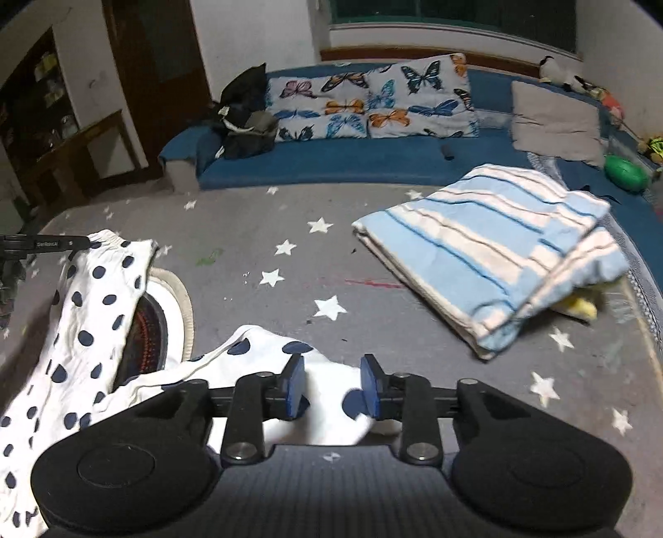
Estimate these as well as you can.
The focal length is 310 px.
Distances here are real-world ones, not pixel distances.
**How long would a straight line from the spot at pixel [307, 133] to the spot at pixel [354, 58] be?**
approx. 79.4 cm

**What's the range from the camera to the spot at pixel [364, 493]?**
approx. 4.5 cm

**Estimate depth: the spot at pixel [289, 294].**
approx. 29.3 cm

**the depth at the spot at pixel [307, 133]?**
approx. 142.9 cm

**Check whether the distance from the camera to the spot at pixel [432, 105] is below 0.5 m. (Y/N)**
N

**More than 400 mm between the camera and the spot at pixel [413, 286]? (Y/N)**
N

